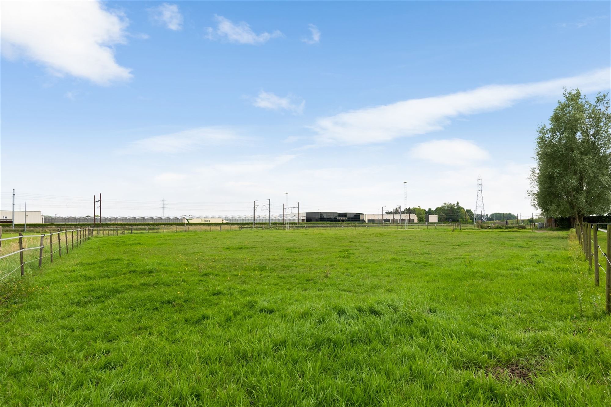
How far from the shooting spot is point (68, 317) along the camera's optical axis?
612 centimetres

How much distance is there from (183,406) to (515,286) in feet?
27.4

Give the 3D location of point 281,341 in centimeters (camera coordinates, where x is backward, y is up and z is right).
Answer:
(-479, -212, -36)

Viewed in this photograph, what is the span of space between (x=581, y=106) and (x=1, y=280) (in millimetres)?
42545

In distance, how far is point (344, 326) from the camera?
5289 mm

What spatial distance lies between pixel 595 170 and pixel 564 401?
3609 centimetres

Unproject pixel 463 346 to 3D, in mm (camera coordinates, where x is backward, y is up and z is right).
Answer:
(-4508, -2077, 2292)

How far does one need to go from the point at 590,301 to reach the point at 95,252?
20.6m

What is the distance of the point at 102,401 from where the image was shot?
11.0 feet

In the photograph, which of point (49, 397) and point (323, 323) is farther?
point (323, 323)

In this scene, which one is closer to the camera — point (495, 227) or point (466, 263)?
point (466, 263)

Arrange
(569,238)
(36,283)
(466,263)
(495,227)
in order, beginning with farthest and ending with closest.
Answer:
1. (495,227)
2. (569,238)
3. (466,263)
4. (36,283)

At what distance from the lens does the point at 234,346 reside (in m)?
4.59

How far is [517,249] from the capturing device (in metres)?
18.3

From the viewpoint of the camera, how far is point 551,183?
3150 cm

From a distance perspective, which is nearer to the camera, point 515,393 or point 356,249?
point 515,393

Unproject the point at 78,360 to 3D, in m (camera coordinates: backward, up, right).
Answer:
(-4.33, -2.19, -3.15)

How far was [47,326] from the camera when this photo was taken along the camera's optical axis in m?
5.62

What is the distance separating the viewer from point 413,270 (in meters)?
11.6

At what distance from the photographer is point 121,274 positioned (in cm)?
998

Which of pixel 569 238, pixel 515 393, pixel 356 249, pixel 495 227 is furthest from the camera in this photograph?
pixel 495 227

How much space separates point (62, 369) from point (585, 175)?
39290 millimetres

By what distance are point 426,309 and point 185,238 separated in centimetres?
2922
